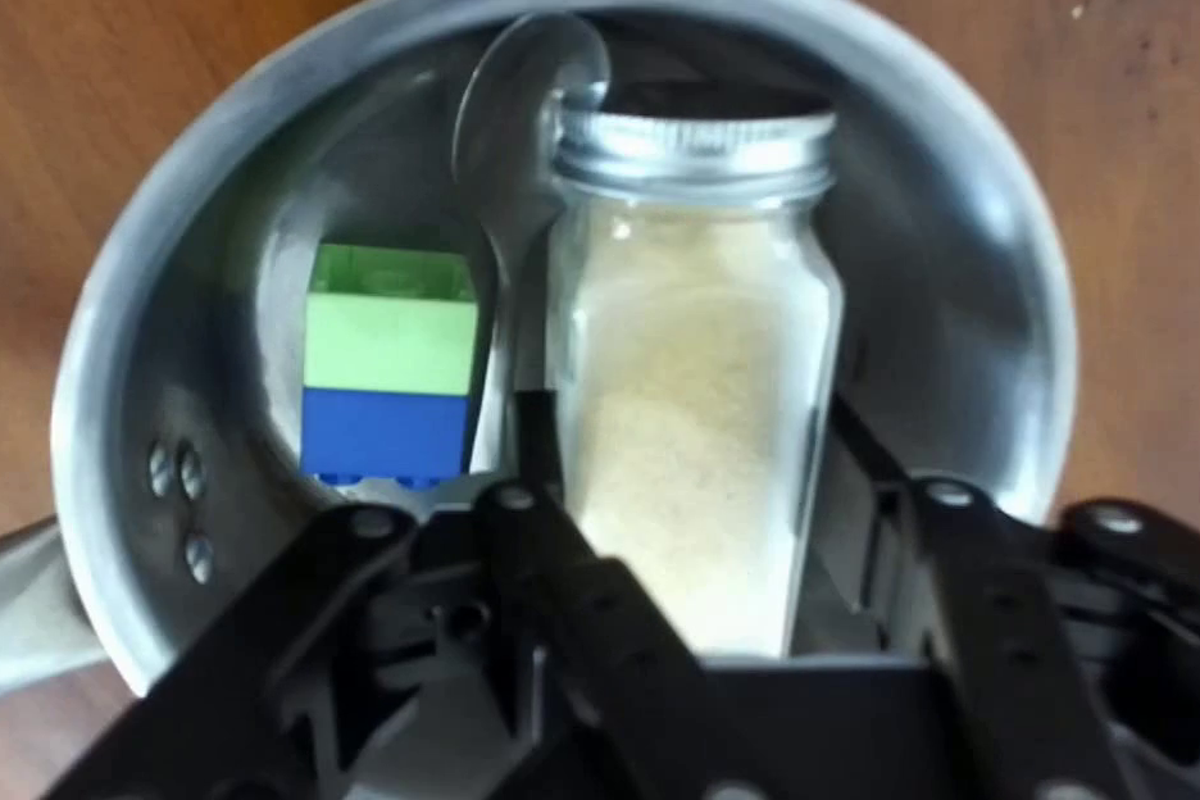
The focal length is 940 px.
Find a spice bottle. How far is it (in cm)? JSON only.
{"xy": [700, 300], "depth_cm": 14.1}
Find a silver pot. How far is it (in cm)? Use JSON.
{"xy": [1051, 314], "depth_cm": 15.5}
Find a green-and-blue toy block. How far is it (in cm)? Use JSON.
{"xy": [389, 369], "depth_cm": 17.5}
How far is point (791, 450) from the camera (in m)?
0.148
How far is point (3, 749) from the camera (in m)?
0.247
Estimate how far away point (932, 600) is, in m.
0.098
